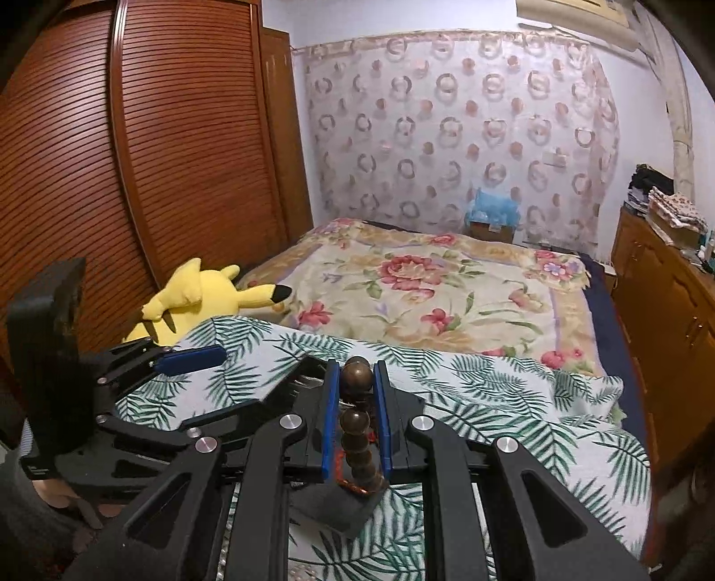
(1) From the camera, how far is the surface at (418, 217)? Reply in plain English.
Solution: That's 1.976 m.
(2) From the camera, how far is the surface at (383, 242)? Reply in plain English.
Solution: That's 1.308 m.
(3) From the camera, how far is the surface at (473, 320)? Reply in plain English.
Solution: That's 0.782 m.
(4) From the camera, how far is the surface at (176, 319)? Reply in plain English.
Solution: That's 0.621 m.
